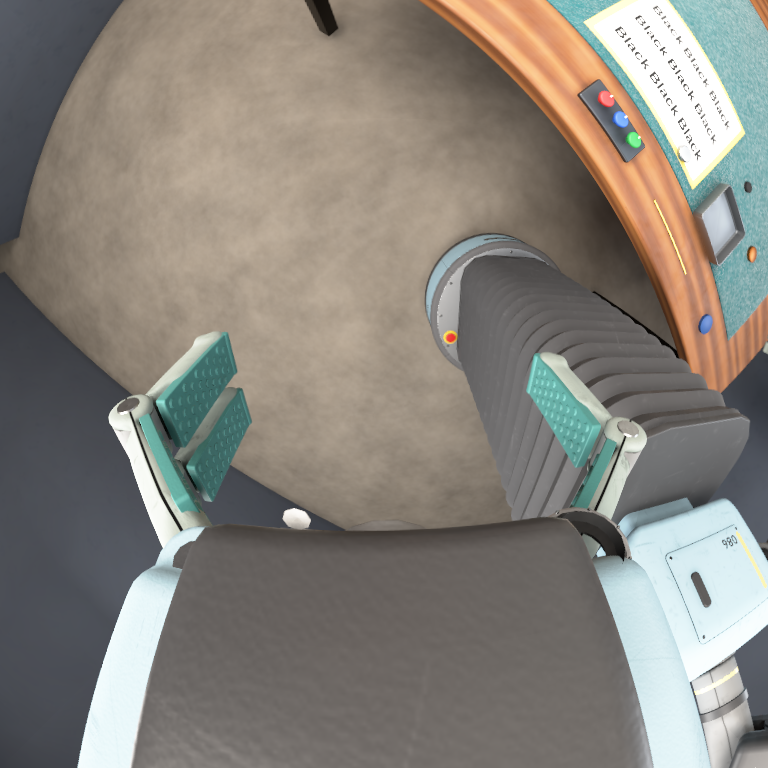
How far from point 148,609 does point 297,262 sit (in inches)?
51.50

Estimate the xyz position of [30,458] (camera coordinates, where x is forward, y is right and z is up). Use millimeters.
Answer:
(890, -1583, -334)

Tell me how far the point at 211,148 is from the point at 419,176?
2.603 ft

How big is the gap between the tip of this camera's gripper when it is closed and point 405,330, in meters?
1.246

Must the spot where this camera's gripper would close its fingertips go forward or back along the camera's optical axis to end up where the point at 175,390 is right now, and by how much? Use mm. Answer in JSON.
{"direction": "back", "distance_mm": 46}

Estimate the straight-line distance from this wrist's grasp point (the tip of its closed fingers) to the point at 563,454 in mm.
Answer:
378

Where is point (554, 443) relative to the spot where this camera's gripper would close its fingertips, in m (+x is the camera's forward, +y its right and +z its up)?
(0.285, 0.233, -0.085)

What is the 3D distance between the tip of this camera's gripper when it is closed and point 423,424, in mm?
1514

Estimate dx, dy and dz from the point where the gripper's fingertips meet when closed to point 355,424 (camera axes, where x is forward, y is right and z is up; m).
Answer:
(1.494, -0.138, -0.200)

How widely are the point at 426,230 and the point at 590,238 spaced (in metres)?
0.684

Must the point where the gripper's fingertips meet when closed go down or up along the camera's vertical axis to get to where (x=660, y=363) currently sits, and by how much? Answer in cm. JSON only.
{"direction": "up", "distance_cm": 2.7}

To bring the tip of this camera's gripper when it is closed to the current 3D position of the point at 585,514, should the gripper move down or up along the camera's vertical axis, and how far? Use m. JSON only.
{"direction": "down", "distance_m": 0.025}

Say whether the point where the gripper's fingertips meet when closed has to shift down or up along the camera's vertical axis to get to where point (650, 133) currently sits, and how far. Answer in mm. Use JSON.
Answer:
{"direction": "up", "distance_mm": 427}

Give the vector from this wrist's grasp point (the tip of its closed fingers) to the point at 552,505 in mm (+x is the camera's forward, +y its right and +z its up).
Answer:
(283, 238, -175)

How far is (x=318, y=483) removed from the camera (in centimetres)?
187.4

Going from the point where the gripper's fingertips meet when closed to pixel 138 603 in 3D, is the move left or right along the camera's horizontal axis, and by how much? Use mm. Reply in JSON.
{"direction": "left", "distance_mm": 35}

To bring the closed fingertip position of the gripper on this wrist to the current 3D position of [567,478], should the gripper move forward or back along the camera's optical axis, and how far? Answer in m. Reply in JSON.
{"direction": "forward", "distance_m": 0.249}

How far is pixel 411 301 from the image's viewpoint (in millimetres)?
1290

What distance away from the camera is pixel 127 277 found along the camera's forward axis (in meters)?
1.198

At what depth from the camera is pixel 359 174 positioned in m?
1.027
